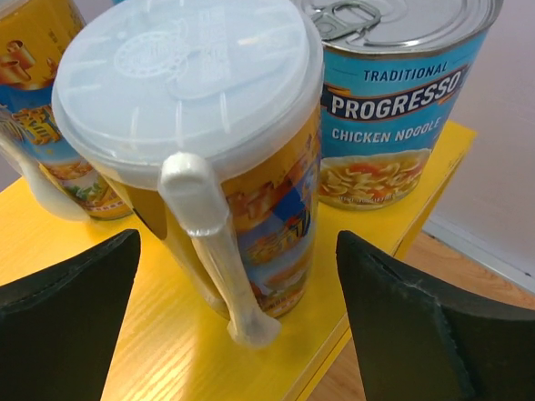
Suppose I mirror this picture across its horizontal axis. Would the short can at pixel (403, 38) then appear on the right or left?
right
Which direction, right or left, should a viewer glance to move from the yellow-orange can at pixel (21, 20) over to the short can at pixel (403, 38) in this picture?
right
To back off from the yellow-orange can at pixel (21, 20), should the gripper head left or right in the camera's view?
right
